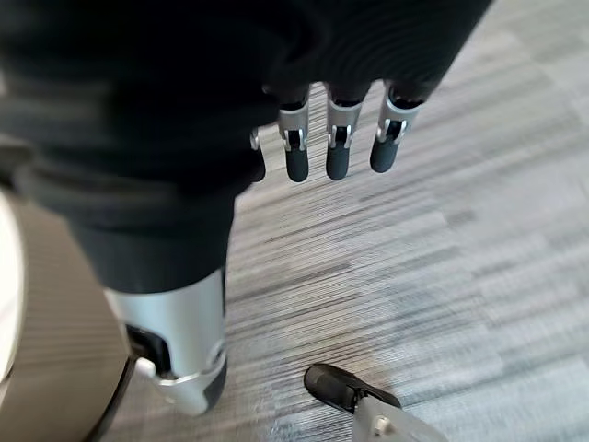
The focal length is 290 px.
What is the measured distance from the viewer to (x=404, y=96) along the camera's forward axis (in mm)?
107

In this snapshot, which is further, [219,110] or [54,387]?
[54,387]

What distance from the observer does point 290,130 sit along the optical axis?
14.7 centimetres

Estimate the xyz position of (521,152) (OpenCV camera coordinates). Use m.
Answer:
(0.491, -0.168, 0.587)

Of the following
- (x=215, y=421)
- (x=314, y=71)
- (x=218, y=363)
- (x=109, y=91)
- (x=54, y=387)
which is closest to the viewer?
(x=109, y=91)

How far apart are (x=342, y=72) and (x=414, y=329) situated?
56.5 centimetres

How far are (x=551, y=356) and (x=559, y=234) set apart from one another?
0.22 metres

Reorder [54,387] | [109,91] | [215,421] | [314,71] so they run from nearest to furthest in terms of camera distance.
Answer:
[109,91] → [314,71] → [54,387] → [215,421]

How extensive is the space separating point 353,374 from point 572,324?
387 millimetres

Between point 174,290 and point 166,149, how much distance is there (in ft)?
0.10

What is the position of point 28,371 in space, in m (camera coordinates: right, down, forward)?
(-0.369, 0.201, 0.418)

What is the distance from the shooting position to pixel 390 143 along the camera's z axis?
157 mm

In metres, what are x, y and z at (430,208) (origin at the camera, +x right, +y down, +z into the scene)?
(0.306, -0.054, 0.593)

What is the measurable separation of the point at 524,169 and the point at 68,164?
2.472ft

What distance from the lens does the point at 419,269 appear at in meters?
0.56

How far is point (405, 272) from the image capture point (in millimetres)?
568

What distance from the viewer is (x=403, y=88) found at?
9.9 centimetres

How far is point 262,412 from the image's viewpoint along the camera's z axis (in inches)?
21.85

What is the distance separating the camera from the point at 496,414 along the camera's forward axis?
481 millimetres

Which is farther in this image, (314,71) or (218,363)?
(218,363)

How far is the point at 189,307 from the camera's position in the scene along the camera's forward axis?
0.217 ft

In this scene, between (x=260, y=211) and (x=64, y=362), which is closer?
(x=64, y=362)

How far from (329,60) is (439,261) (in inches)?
22.99
